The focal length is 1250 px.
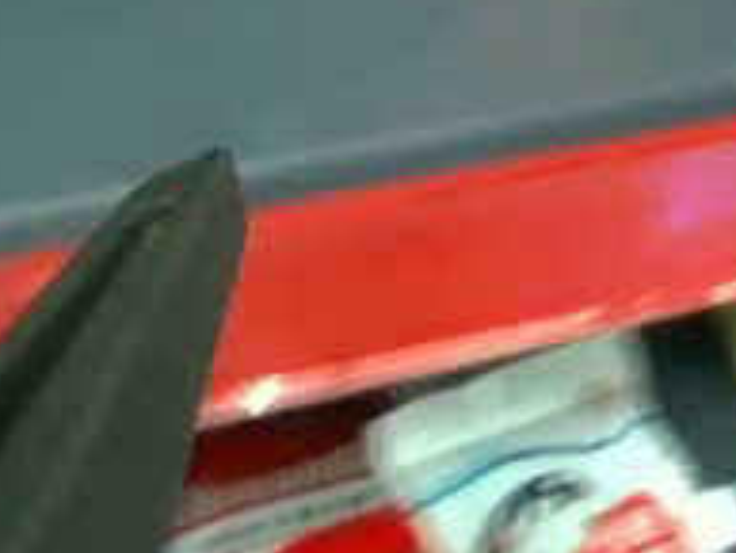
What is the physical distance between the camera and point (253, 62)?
28.8cm

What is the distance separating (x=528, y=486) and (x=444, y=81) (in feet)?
1.278

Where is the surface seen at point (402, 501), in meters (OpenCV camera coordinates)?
(0.020, 0.114, 0.637)

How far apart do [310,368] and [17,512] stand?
0.559 feet

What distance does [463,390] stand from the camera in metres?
0.656

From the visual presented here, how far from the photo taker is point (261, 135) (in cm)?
26.8

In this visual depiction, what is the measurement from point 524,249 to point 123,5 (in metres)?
0.121

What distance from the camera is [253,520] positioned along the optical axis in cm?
66.6

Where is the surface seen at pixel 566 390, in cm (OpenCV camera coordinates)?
(10.7, 6.2, 66.0)

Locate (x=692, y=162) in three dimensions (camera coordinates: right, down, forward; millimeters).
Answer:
(68, -24, 253)

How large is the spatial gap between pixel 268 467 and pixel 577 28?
0.456 metres

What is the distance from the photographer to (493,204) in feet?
0.833

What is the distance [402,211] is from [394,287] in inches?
0.63

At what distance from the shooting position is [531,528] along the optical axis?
0.614m

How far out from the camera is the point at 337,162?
0.260 m

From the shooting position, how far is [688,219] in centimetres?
25.6

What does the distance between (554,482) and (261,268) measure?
0.402 m

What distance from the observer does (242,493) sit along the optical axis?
26.99 inches
